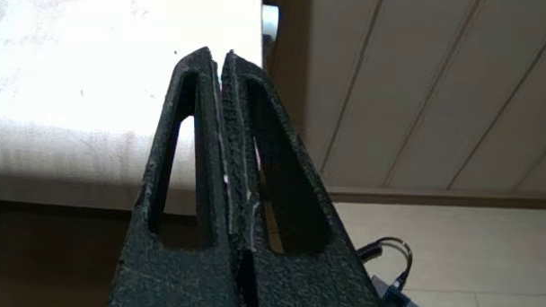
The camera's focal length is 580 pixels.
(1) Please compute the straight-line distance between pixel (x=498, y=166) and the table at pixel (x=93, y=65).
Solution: Just about 92.8 centimeters.
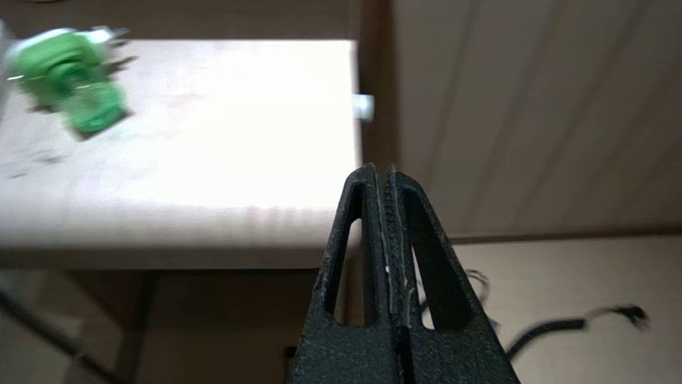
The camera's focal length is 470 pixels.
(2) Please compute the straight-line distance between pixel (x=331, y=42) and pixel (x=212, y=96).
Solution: Just about 13.0 centimeters.
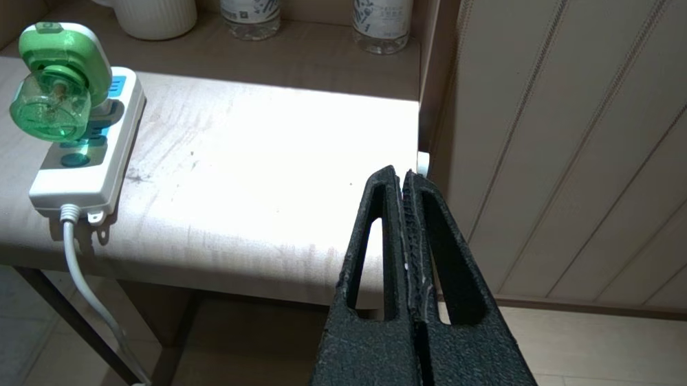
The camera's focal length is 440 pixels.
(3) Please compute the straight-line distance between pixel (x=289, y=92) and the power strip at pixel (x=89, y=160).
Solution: Just about 20.0 centimeters.
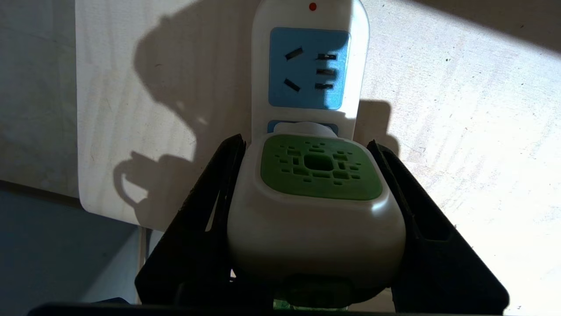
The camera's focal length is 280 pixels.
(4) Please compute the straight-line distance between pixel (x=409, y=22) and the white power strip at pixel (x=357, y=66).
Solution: Just about 5.1 centimeters.
